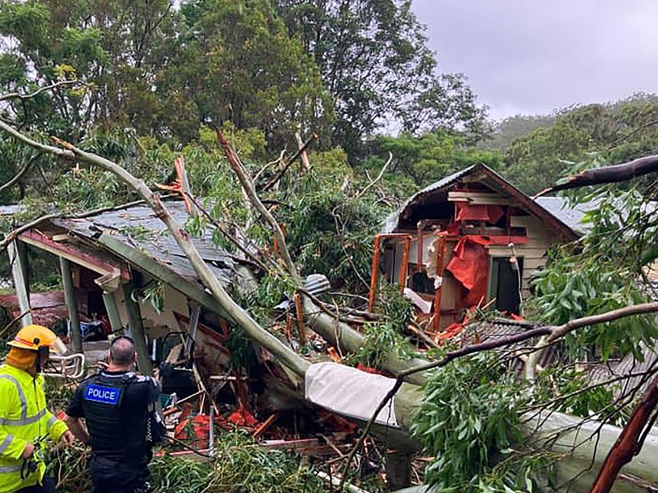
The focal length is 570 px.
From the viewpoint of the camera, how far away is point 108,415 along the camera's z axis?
3.47 meters

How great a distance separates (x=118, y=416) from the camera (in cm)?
348

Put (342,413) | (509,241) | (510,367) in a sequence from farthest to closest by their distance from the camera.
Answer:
(509,241)
(342,413)
(510,367)

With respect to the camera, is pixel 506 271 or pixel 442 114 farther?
pixel 442 114

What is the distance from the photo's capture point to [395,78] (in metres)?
29.9

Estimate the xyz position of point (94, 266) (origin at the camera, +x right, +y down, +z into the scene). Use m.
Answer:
(-2.48, 0.21, 5.96)

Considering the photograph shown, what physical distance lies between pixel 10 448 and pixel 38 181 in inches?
477

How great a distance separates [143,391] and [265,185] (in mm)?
5145

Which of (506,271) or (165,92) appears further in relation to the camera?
(165,92)

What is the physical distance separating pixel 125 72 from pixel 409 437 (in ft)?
58.8

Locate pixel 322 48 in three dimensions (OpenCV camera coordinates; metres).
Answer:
(-0.35, -9.97, 28.60)

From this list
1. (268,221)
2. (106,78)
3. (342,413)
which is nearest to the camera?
(342,413)

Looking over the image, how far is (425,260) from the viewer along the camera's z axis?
9043mm

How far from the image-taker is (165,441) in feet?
16.2

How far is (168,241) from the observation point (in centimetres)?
697

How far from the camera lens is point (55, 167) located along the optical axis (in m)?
11.2

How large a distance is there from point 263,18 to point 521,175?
14.6 meters

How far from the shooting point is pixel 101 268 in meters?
5.89

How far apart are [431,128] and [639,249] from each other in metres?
28.6

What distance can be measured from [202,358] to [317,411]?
5.84 feet

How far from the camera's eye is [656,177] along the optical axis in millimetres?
2033

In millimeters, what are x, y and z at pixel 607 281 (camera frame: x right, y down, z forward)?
(1038, 132, 2115)

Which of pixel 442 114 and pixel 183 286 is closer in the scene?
pixel 183 286
